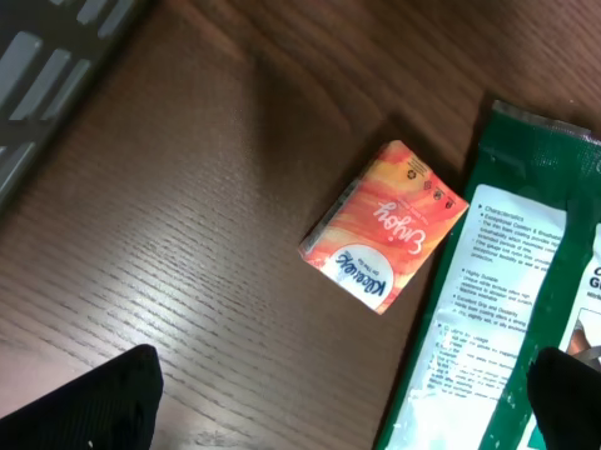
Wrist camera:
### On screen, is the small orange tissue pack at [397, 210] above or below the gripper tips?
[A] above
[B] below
A

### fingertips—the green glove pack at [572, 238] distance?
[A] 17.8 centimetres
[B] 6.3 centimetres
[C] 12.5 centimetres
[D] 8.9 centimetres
A

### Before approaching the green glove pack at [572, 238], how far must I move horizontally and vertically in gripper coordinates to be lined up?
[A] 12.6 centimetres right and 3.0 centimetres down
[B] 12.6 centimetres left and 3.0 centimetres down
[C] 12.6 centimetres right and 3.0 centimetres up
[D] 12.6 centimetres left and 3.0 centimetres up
A

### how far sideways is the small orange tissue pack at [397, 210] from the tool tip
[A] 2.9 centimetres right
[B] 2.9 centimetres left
A

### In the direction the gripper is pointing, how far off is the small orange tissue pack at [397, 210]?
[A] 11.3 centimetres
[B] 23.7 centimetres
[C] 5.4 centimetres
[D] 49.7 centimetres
A

